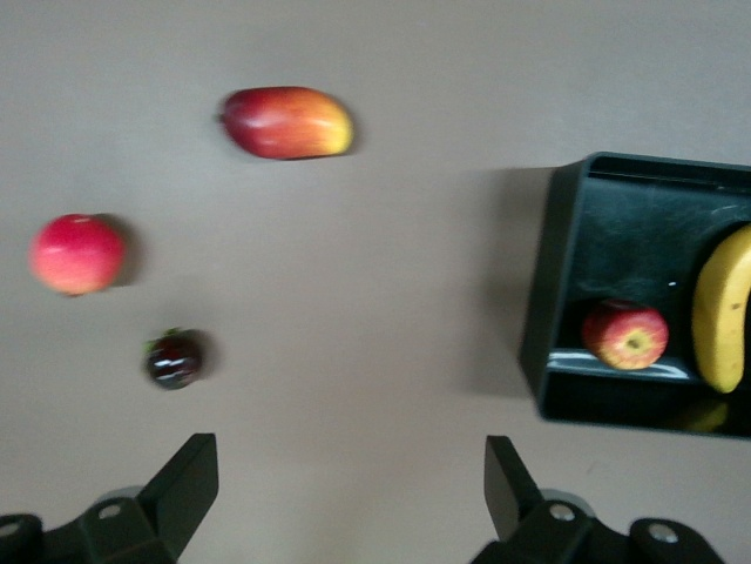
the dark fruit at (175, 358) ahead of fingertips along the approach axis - 12.1 in
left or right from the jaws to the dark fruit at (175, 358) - left
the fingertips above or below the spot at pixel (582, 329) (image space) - below
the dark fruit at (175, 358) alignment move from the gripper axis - left 8.0 in, down 1.6 in
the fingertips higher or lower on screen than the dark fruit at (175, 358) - lower
